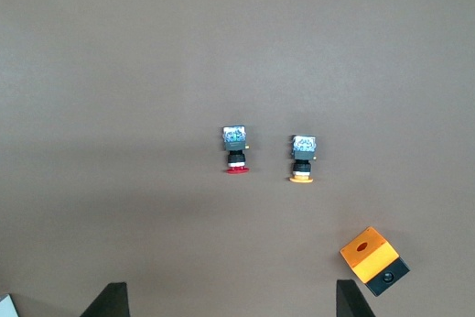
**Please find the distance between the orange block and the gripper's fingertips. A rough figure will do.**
Approx. 449 mm

